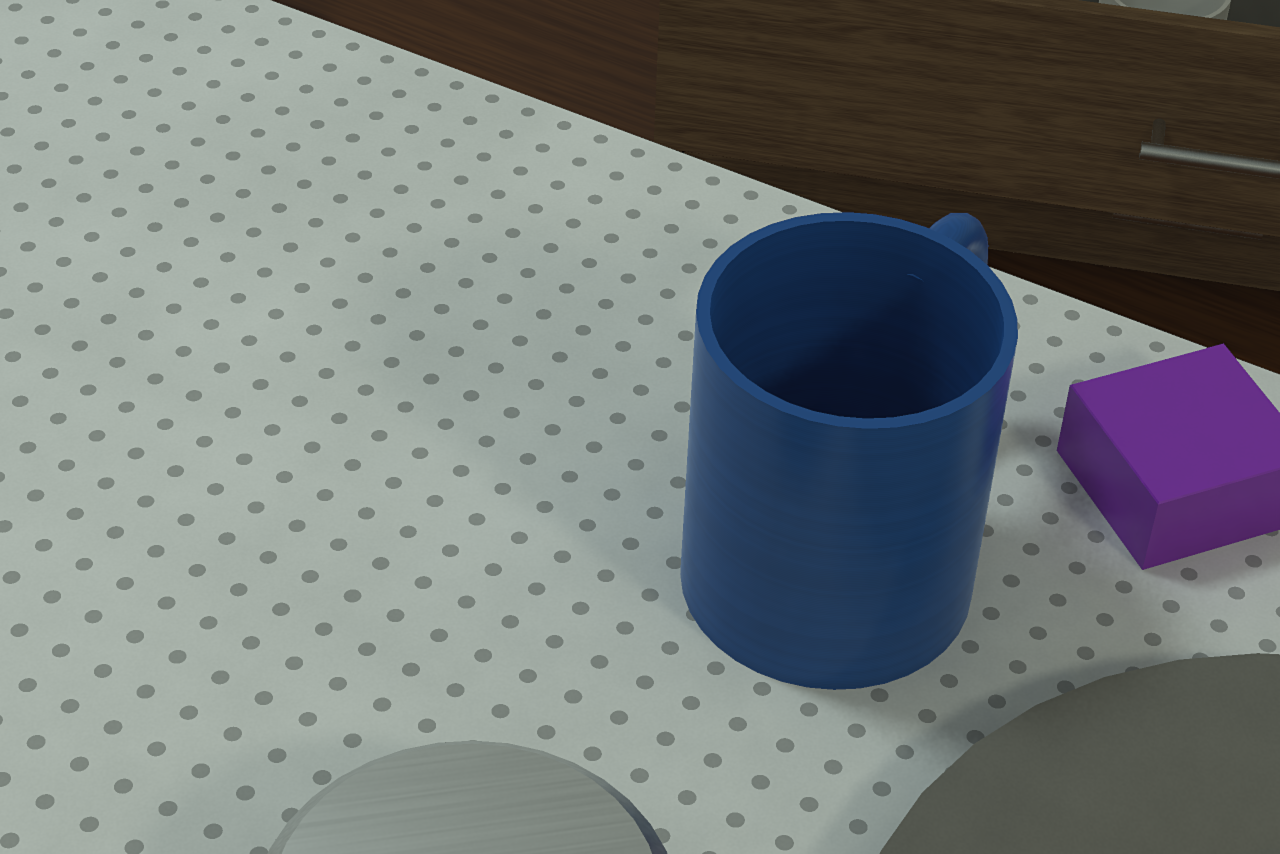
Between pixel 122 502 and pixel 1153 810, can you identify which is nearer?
pixel 1153 810

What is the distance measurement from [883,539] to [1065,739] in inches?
2.39

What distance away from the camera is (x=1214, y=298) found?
188.8 cm

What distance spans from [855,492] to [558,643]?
0.091 meters

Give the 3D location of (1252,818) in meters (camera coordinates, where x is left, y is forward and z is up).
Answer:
(-0.133, 0.567, -0.085)

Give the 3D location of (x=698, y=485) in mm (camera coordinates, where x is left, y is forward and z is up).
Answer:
(-13, 583, -13)

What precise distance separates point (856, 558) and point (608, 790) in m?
0.078

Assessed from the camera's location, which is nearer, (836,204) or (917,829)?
(917,829)

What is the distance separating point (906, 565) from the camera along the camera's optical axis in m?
0.572

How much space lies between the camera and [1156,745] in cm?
57.4

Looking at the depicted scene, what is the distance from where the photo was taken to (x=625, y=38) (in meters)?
2.093

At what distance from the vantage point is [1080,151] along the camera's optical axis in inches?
65.27

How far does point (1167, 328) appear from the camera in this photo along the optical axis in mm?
1864

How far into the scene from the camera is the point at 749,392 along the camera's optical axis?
546mm

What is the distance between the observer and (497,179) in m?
0.726

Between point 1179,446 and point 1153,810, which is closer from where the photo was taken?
point 1153,810

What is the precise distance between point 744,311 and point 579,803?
12.6cm
